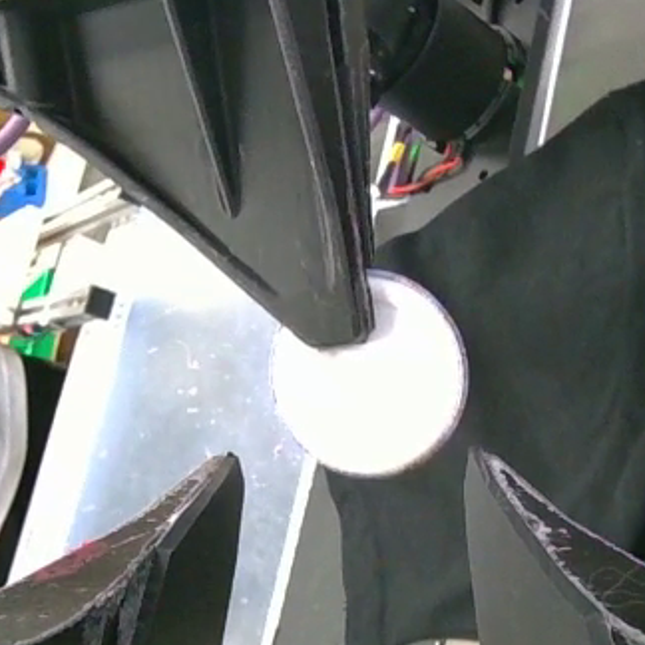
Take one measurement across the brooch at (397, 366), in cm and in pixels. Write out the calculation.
Actual size ≈ 4.1 cm
Edges: (295, 433), (455, 329)
Apparent size = √((455 - 295)² + (433 - 329)²) = 191 px
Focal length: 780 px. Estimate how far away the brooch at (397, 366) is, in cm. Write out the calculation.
Distance from the camera = focal length × actual size / apparent size = 780 × 4.1 / 191 = 16.7 cm
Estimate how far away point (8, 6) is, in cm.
15.1
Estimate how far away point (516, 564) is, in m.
0.101
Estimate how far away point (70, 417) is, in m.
0.769
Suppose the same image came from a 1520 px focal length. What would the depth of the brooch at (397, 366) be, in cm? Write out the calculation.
Distance from the camera = focal length × actual size / apparent size = 1520 × 4.1 / 191 = 32.6 cm
